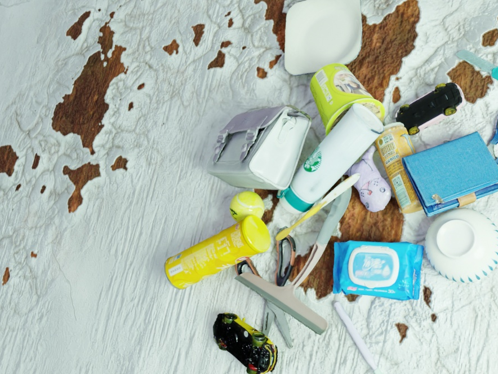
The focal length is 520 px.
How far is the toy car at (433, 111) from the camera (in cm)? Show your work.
Edges: (397, 121), (459, 86)
True size across the line of sight: about 12.1 cm
Size in pixels = sqrt((459 - 397)^2 + (121 - 86)^2) = 71 px
Distance from the camera = focal length * true size / size in pixels = 520 * 12.1 / 71 = 88.6 cm
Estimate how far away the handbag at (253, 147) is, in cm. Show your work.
Edges: (214, 147), (302, 147)
True size across the line of sight: about 16.2 cm
Size in pixels = 302 - 214 = 88 px
Distance from the camera = focal length * true size / size in pixels = 520 * 16.2 / 88 = 95.7 cm
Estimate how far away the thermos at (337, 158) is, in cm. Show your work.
Edges: (372, 112), (289, 211)
True size across the line of sight: about 22.2 cm
Size in pixels = sqrt((372 - 289)^2 + (211 - 112)^2) = 129 px
Distance from the camera = focal length * true size / size in pixels = 520 * 22.2 / 129 = 89.5 cm
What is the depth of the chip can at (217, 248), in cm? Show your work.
Edges: (167, 278), (267, 228)
True size across the line of sight: about 20.9 cm
Size in pixels = sqrt((267 - 167)^2 + (278 - 228)^2) = 112 px
Distance from the camera = focal length * true size / size in pixels = 520 * 20.9 / 112 = 97.0 cm
